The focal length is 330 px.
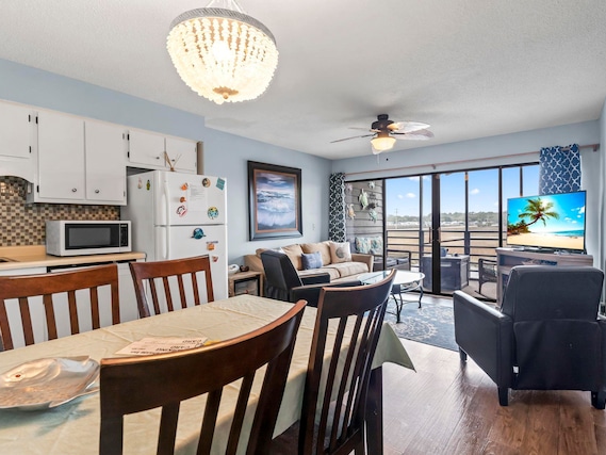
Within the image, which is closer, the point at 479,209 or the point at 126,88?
the point at 126,88

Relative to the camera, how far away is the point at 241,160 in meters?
4.81

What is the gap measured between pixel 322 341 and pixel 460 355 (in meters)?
2.40

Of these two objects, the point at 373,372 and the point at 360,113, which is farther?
the point at 360,113

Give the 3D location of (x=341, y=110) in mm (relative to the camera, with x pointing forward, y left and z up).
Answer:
(3635, -427, 1293)

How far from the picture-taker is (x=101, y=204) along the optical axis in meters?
3.20

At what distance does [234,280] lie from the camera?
4.20 m

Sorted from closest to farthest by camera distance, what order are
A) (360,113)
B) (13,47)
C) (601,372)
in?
(601,372)
(13,47)
(360,113)

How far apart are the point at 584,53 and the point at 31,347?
3.78 meters

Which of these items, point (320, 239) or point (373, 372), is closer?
point (373, 372)

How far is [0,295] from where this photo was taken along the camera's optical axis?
1.37m

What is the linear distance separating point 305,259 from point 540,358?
3319 mm

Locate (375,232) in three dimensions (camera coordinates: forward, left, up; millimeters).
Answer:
(6159, -1367, -102)

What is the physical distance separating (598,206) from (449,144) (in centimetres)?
205

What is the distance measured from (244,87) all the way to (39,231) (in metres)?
2.62

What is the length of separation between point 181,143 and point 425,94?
2635 millimetres

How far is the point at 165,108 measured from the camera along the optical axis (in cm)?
360

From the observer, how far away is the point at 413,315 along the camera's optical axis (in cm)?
412

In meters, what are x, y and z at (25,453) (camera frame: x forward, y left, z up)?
(0.67, 0.55, -0.45)

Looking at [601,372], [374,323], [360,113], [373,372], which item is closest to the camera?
[374,323]

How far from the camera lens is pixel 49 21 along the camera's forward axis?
2133 mm

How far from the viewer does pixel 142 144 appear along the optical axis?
3.40m

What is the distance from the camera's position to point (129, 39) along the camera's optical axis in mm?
2309
